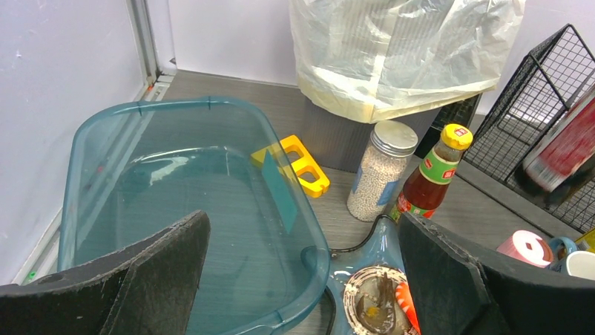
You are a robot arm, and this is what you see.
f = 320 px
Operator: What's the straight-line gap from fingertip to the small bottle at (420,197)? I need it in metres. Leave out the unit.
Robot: 0.291
